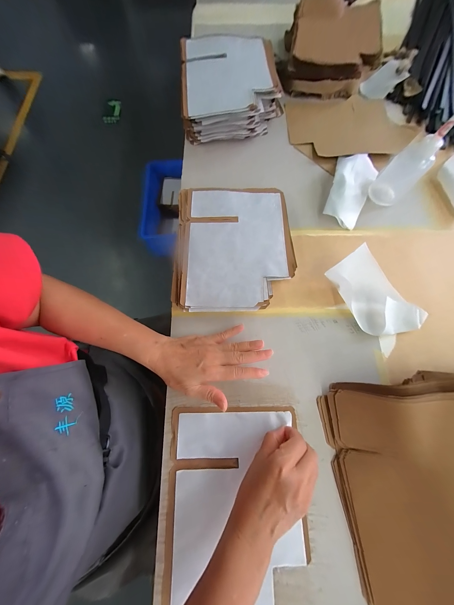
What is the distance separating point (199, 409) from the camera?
315 millimetres

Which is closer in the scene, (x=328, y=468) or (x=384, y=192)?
(x=328, y=468)

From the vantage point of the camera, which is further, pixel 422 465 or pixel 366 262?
pixel 366 262

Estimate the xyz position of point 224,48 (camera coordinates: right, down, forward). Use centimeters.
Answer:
(-0.5, -54.5, 42.5)

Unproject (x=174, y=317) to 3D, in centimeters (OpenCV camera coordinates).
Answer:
(-9.5, 2.7, 35.6)

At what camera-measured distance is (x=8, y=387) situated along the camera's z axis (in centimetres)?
17.0

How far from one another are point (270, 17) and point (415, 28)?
40.6 cm

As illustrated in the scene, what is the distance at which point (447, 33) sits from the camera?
0.510 m

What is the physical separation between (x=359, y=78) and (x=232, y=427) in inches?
32.07

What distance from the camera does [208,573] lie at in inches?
8.44

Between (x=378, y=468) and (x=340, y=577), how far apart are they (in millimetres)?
146

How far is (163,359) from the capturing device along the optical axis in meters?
0.293

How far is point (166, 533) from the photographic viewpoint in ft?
0.901

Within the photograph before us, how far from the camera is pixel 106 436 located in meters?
0.277

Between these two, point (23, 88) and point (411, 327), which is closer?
point (411, 327)

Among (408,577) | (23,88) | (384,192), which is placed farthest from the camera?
(23,88)

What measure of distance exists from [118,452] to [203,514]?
0.147 metres

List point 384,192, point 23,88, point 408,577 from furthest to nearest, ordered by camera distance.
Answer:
point 23,88 > point 384,192 > point 408,577

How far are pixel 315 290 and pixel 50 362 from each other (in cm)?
40.4

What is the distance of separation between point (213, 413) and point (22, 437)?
0.219 m

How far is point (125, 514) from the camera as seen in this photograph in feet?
0.950

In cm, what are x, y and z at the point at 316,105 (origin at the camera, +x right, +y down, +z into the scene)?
(22.7, -49.9, 50.3)

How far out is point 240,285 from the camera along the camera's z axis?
13.88 inches
